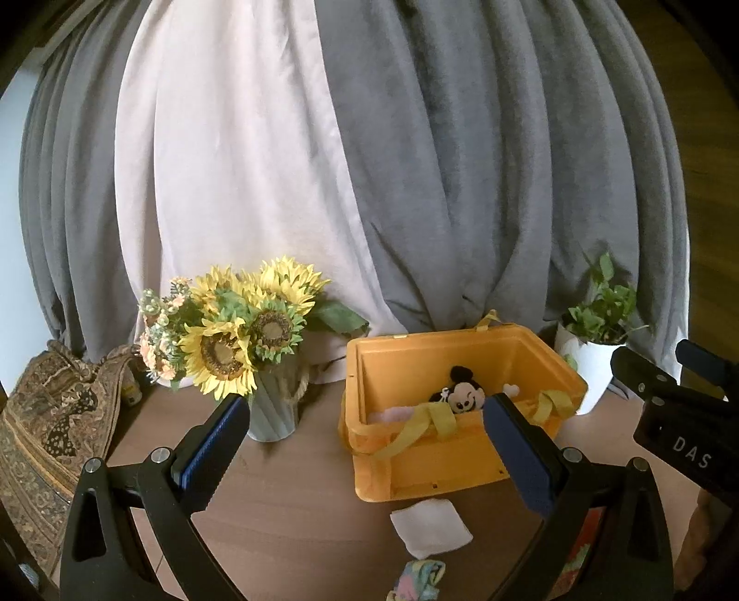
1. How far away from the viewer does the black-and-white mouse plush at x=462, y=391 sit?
About 396 millimeters from the camera.
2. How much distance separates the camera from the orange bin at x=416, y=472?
293 millimeters.
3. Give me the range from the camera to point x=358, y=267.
Estimated at 468 millimeters.
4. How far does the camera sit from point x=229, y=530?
It's 249 millimeters away.
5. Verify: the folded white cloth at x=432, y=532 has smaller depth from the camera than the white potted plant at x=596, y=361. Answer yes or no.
yes
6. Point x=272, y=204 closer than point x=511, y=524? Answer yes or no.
no
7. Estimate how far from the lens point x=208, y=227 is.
Looks like 396 millimeters.
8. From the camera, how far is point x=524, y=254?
Depth: 395 millimeters.
